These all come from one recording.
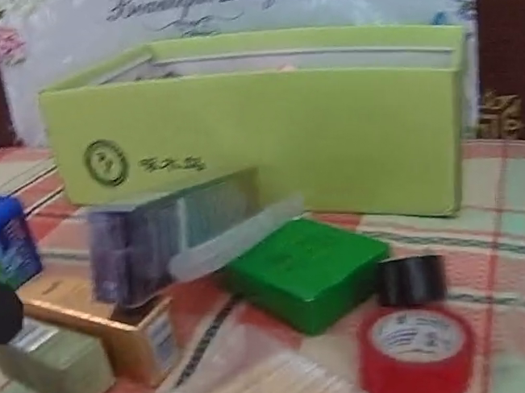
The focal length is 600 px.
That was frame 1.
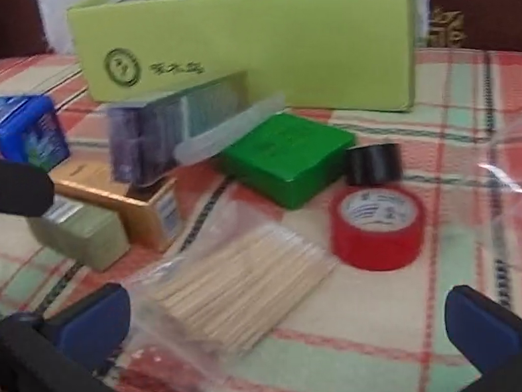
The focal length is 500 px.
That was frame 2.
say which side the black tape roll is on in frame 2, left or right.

right

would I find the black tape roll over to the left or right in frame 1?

right

